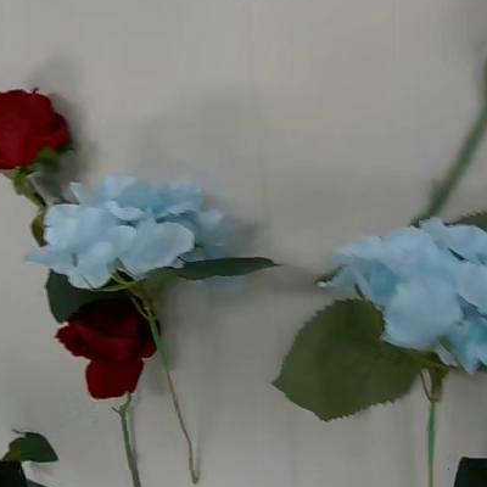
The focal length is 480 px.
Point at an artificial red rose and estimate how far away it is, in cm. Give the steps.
Location: (12, 129)
Edges: (21, 166), (28, 92)
Size in the image = √((28 − 21)² + (166 − 92)²) = 74 px
True size ≈ 6.5 cm
Distance = focal length × true size ÷ size in the image = 480 × 6.5 ÷ 74 = 42.2 cm
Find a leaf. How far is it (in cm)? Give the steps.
Location: (341, 359)
Edges: (303, 326), (380, 403)
Size in the image = √((380 − 303)² + (403 − 326)²) = 109 px
True size ≈ 7.7 cm
Distance = focal length × true size ÷ size in the image = 480 × 7.7 ÷ 109 = 33.9 cm
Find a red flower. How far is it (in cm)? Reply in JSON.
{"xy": [116, 342], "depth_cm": 40.2}
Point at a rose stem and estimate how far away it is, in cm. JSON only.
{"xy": [132, 462], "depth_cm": 51.2}
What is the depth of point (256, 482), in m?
0.429
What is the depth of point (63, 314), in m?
0.389
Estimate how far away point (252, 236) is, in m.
0.376
